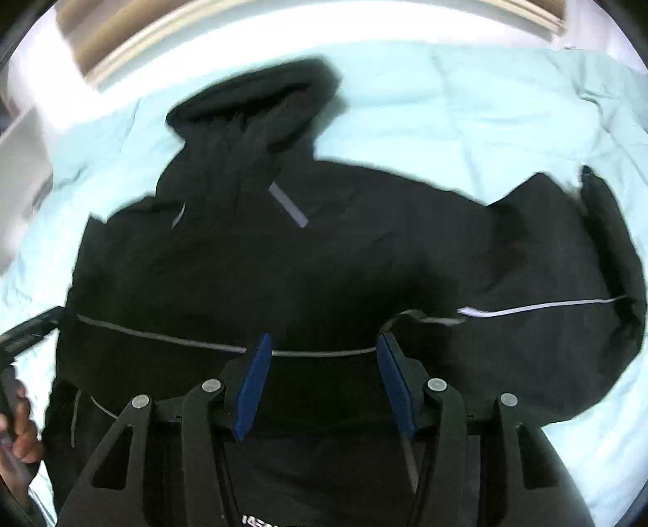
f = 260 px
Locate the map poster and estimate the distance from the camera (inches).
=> I can't tell, because I don't see any map poster.
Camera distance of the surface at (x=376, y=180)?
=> 10.1 inches
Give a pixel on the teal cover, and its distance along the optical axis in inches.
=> (x=470, y=111), 11.9 inches
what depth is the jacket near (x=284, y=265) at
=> 9.1 inches
